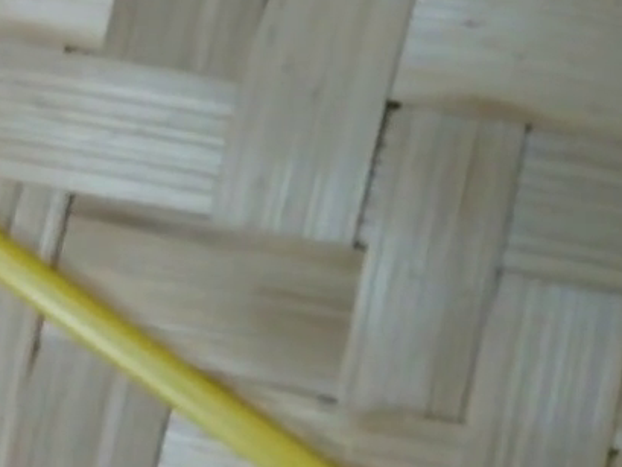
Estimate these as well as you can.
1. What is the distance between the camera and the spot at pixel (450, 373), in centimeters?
13.3 cm
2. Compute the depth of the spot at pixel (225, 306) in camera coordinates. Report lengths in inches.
5.5 in
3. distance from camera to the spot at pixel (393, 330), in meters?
0.135 m
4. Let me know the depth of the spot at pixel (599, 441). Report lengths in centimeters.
13.0 cm
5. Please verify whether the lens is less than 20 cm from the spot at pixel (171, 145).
yes
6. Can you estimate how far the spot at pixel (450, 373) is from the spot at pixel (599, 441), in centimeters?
1.6 cm
